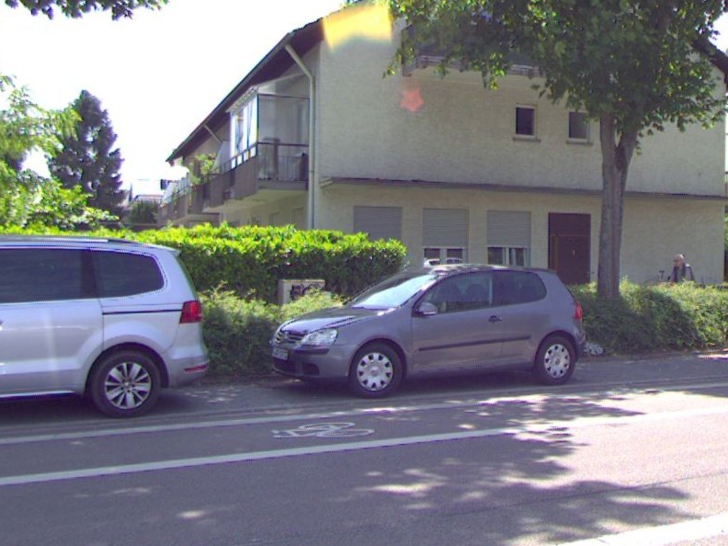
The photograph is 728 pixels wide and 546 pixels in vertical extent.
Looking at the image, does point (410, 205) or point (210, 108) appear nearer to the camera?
point (410, 205)

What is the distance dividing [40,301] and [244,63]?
18141mm

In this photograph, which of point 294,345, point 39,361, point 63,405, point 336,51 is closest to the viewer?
point 39,361

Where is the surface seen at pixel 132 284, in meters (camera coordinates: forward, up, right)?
(9.16, -0.10, -2.26)

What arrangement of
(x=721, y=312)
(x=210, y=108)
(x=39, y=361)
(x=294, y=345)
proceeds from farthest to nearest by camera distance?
(x=210, y=108) → (x=721, y=312) → (x=294, y=345) → (x=39, y=361)

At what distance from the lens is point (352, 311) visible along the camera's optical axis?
405 inches

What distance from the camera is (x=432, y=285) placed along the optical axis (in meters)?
12.2

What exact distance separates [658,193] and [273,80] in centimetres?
1088

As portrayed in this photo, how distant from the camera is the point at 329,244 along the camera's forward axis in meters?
17.3

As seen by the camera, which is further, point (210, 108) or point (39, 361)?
point (210, 108)

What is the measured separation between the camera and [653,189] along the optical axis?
2348 centimetres

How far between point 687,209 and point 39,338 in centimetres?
2062

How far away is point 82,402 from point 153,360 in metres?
0.88

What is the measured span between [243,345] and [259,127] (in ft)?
50.5

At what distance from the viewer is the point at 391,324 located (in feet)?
34.1

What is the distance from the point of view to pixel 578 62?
15.2m

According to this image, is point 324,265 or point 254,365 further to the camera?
point 324,265

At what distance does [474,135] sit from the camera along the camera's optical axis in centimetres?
2315

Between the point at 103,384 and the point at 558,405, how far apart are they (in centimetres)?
453

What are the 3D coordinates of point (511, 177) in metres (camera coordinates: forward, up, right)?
(23.48, 2.41, 3.90)

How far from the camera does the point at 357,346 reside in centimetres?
1035

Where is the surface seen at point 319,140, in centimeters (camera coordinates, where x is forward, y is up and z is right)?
(2191, 309, -104)

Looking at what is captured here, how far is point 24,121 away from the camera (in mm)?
15188
